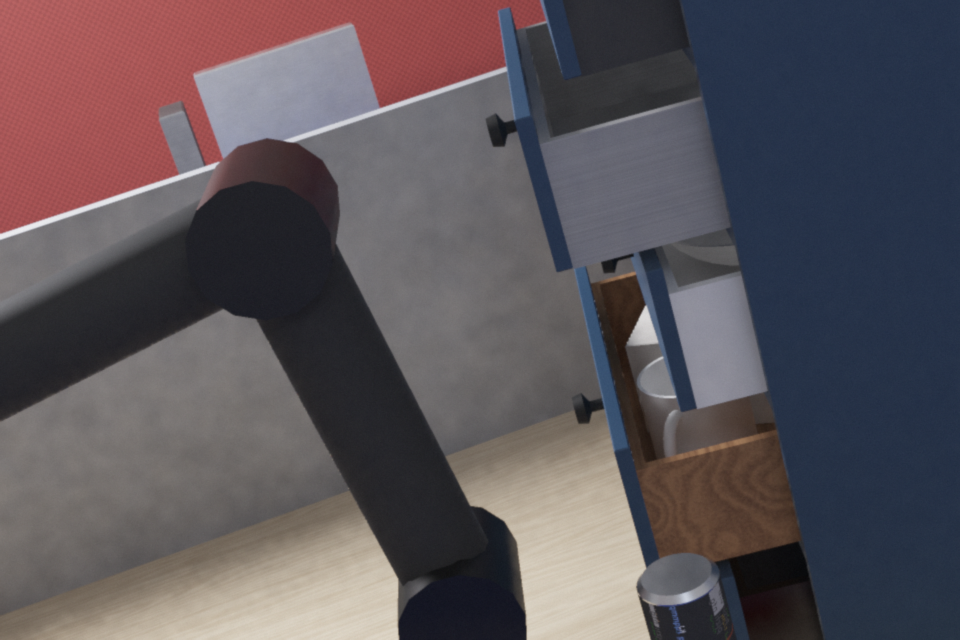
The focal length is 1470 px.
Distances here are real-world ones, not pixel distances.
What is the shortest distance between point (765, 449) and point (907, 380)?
0.376 ft

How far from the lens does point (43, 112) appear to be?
384.6 cm

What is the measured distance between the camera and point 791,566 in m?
1.30

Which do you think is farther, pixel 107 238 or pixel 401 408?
pixel 107 238

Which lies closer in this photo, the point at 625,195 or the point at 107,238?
the point at 625,195

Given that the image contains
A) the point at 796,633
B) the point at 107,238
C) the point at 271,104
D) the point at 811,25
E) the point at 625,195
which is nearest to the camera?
the point at 811,25

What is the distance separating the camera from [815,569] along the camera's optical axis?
109.5cm

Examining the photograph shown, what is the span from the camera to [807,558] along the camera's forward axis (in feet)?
3.58

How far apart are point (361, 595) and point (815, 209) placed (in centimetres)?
70.6

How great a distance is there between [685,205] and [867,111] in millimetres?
135

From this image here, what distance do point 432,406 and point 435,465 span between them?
0.68m

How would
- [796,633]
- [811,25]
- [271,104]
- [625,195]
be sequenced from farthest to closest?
[271,104]
[796,633]
[625,195]
[811,25]

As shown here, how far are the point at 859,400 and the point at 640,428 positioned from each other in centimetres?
32.1

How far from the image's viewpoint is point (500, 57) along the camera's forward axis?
13.462ft

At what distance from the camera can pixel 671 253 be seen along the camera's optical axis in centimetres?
134.3

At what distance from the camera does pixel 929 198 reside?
98.4cm

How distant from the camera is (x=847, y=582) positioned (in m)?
1.10

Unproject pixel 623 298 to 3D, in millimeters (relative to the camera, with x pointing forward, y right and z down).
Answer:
(1437, 140, -21)

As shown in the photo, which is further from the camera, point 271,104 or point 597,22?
point 271,104

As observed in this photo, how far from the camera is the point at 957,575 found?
109.9cm

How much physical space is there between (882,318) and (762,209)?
120 millimetres

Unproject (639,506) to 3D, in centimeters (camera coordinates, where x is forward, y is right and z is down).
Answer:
(109.5, 11.9, 13.9)

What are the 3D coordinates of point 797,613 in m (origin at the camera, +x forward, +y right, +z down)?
(1.136, 0.246, 0.227)
